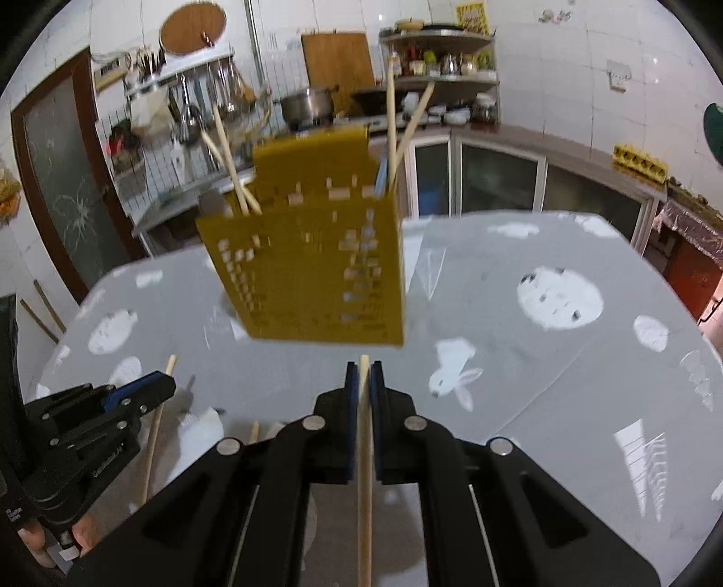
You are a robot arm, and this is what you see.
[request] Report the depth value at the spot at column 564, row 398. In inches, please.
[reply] 6.4 inches.
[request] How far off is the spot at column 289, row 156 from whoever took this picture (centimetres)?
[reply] About 21.3 centimetres from the camera.
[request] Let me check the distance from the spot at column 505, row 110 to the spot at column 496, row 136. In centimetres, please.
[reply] They're about 65.2 centimetres apart.
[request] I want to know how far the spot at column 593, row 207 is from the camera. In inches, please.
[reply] Roughly 31.6 inches.
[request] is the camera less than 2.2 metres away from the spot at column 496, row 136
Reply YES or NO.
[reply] YES
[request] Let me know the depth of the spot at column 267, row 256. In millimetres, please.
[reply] 194 millimetres from the camera.
